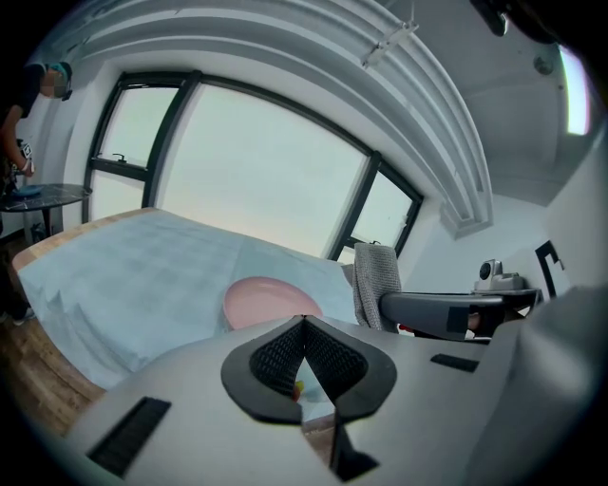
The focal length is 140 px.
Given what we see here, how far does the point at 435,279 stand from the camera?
117.0 centimetres

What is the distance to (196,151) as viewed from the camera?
80.6 cm

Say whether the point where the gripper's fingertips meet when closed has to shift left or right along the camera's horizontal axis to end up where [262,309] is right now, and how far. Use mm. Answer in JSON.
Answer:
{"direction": "left", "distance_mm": 114}

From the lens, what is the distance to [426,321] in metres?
0.080

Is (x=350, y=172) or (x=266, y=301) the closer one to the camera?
(x=266, y=301)

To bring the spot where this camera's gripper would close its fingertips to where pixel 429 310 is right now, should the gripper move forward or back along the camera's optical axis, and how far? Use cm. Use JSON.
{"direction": "back", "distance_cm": 3.1}

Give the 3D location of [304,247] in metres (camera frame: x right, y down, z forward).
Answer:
(-0.003, 0.034, 1.285)

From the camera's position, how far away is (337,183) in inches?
46.53

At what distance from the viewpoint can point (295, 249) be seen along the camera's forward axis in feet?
4.157

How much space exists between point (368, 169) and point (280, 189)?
803 millimetres

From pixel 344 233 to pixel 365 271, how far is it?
1.169m

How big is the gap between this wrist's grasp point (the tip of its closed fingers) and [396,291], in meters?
0.082

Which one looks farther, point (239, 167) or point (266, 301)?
point (239, 167)

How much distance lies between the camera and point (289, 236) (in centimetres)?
121.4

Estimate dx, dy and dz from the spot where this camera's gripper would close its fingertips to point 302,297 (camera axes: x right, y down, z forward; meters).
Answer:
(-0.015, 0.113, 0.315)

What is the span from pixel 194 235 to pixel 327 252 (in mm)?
1079

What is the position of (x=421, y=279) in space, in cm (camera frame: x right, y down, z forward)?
(127.0, 39.4, 128.9)

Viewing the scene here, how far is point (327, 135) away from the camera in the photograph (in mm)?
1023

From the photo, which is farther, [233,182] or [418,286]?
[418,286]

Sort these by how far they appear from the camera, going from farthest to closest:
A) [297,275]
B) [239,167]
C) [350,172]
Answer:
[350,172] > [239,167] > [297,275]

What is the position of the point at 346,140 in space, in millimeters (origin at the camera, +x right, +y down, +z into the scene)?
(358, -897, 1056)

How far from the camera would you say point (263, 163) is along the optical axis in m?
0.979

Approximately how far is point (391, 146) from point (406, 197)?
73.5 centimetres

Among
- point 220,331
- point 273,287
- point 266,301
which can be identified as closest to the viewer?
point 220,331

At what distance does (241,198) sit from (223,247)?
1.954 ft

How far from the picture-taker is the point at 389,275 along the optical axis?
128 mm

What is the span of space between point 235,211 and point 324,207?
28.94 inches
